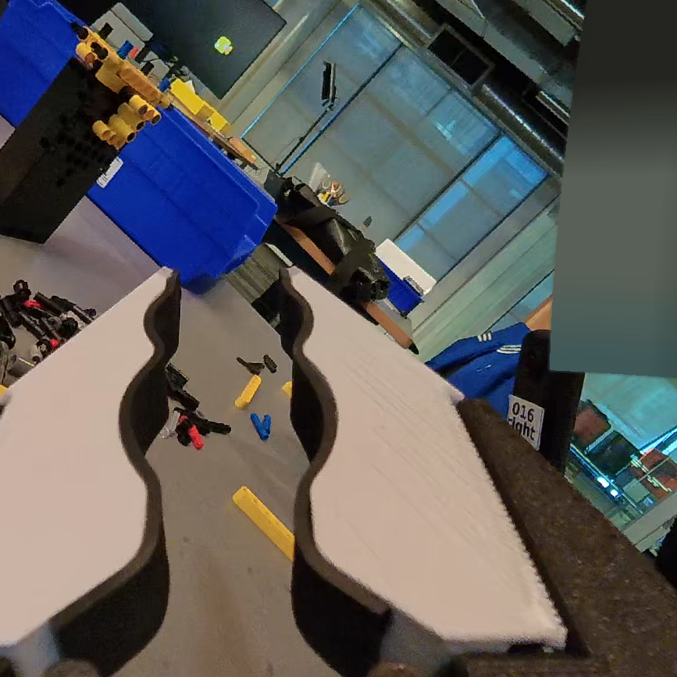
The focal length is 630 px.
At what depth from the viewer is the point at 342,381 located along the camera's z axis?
0.10 metres

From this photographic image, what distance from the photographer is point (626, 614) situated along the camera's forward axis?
7.2 cm

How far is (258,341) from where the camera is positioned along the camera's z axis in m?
0.63

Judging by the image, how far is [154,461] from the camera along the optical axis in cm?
28.8

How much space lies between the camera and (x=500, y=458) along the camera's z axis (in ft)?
0.29
